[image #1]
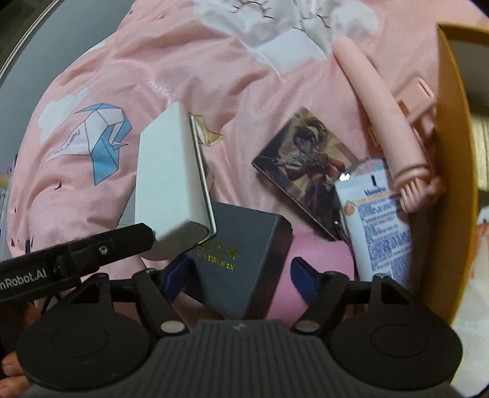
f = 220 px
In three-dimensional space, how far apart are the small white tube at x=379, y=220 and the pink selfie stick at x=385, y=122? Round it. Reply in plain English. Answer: Straight-line distance, the small white tube at x=379, y=220 to the pink selfie stick at x=385, y=122: 7 cm.
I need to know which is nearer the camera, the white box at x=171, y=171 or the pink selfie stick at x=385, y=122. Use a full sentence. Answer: Between the white box at x=171, y=171 and the pink selfie stick at x=385, y=122, the one that comes first in depth is the pink selfie stick.
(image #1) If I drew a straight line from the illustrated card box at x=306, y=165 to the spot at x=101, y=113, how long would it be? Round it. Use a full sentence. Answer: The direct distance between the illustrated card box at x=306, y=165 and the spot at x=101, y=113 works out to 24 cm.
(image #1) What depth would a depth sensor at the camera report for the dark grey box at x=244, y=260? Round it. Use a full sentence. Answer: The depth of the dark grey box at x=244, y=260 is 14 cm.
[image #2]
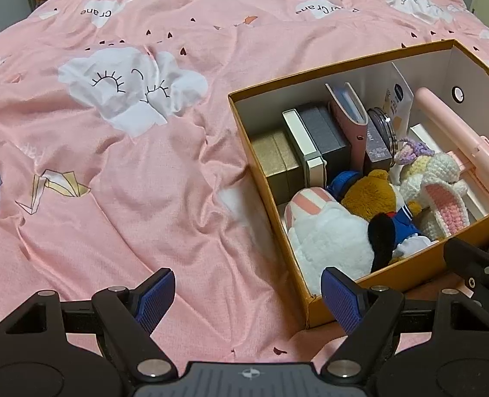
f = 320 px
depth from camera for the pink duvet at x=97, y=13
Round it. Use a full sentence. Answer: From the look of it, the pink duvet at x=97, y=13 is 62 cm from the camera.
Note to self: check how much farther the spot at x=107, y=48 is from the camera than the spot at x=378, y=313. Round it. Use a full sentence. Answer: How much farther the spot at x=107, y=48 is than the spot at x=378, y=313 from the camera: 37 cm.
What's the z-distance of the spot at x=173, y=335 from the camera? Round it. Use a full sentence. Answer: The camera is separated from the spot at x=173, y=335 by 26 cm.
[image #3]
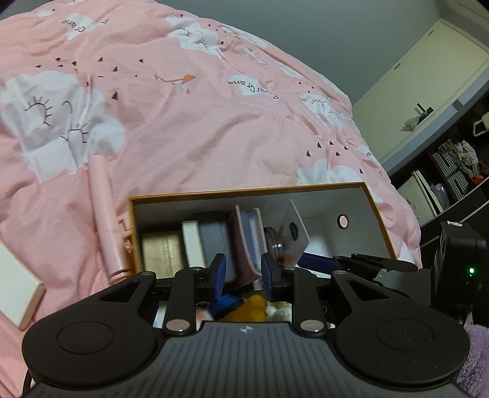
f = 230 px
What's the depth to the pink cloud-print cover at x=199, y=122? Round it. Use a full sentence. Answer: In this image, the depth of the pink cloud-print cover at x=199, y=122 is roughly 33 cm.
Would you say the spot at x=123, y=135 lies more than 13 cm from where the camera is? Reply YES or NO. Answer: YES.
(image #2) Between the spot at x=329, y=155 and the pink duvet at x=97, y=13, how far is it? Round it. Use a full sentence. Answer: Going straight from the pink duvet at x=97, y=13 to the spot at x=329, y=155 covers 68 cm.
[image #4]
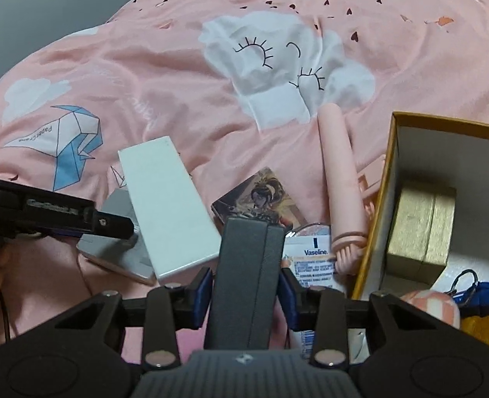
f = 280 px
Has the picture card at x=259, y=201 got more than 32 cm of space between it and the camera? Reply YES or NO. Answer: NO.
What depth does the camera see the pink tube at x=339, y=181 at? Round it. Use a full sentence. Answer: The estimated depth of the pink tube at x=339, y=181 from the camera is 23 cm.
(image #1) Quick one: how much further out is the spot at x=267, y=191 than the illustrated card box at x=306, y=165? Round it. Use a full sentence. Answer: The depth of the spot at x=267, y=191 exceeds that of the illustrated card box at x=306, y=165 by 3 cm.
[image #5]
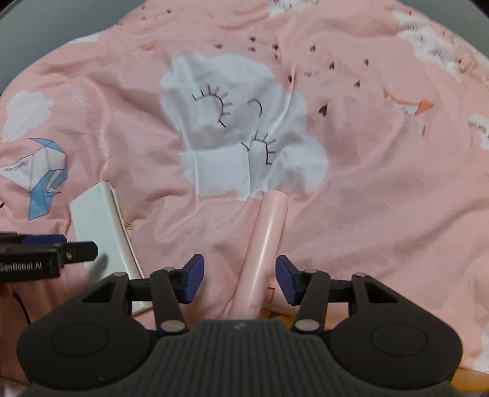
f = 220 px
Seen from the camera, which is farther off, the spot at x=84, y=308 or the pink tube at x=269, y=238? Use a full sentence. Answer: From the camera's viewpoint, the farther of the spot at x=84, y=308 and the pink tube at x=269, y=238 is the pink tube at x=269, y=238.
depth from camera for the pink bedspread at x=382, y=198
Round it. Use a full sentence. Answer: In camera coordinates, the pink bedspread at x=382, y=198 has a depth of 19 cm.
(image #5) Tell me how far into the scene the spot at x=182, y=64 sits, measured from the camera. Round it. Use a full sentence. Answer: Seen from the camera, the spot at x=182, y=64 lies at a depth of 25 cm.
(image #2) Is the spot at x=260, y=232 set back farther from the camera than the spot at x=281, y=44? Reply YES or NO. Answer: NO.
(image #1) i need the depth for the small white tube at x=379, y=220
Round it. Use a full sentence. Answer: The camera sees the small white tube at x=379, y=220 at a depth of 13 cm.
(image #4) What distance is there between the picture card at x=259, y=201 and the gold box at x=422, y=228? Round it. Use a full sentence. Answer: The Euclidean distance from the picture card at x=259, y=201 to the gold box at x=422, y=228 measures 13 cm.
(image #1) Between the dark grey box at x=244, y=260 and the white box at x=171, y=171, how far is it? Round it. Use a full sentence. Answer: The direct distance between the white box at x=171, y=171 and the dark grey box at x=244, y=260 works out to 9 cm.
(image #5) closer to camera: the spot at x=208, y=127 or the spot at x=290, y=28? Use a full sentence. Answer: Checking the spot at x=208, y=127 against the spot at x=290, y=28, the one with less depth is the spot at x=208, y=127.
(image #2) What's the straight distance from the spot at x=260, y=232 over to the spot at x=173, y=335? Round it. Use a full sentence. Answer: A straight line from the spot at x=260, y=232 to the spot at x=173, y=335 would be 13 cm long.
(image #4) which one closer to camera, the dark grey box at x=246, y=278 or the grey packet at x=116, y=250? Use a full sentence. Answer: In the comparison between the dark grey box at x=246, y=278 and the grey packet at x=116, y=250, the closer to the camera is the dark grey box.
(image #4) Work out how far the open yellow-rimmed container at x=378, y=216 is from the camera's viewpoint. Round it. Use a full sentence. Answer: Seen from the camera, the open yellow-rimmed container at x=378, y=216 lies at a depth of 14 cm.
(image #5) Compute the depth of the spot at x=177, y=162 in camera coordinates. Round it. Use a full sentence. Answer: The spot at x=177, y=162 appears at a camera distance of 25 cm.
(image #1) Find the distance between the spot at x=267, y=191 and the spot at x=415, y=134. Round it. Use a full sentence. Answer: The Euclidean distance from the spot at x=267, y=191 to the spot at x=415, y=134 measures 13 cm.
